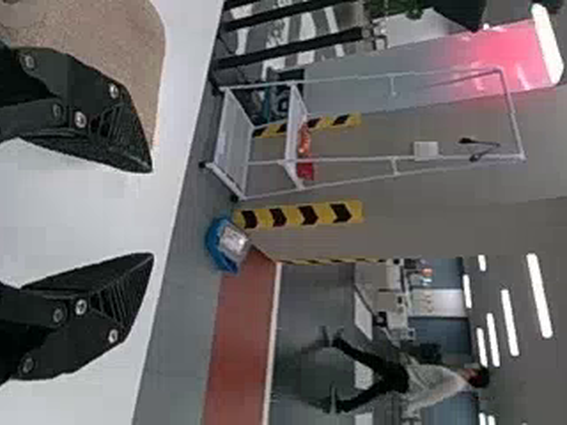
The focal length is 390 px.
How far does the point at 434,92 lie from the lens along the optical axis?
2287 mm

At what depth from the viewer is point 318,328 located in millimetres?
4242

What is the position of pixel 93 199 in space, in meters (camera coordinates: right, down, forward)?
(-0.188, -0.013, 0.380)

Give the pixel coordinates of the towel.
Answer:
(103, 36)

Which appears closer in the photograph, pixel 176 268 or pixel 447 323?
pixel 176 268

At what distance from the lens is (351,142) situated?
2.33 m

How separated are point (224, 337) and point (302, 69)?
189.9cm

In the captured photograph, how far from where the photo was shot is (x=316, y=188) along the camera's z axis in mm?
2256

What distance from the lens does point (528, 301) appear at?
6.27 m

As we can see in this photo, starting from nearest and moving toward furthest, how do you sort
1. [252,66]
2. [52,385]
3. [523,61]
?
[52,385] < [523,61] < [252,66]

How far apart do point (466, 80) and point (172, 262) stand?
1.88 meters

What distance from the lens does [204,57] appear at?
0.59 meters

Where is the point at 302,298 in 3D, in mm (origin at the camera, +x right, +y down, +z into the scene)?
(181, 839, 3759)

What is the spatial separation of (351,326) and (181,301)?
186.74 inches

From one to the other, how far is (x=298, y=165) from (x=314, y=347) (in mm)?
2598

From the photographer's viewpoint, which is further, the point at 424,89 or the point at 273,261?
the point at 273,261

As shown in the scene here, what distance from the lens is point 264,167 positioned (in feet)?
8.01

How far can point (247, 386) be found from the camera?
8.240 ft
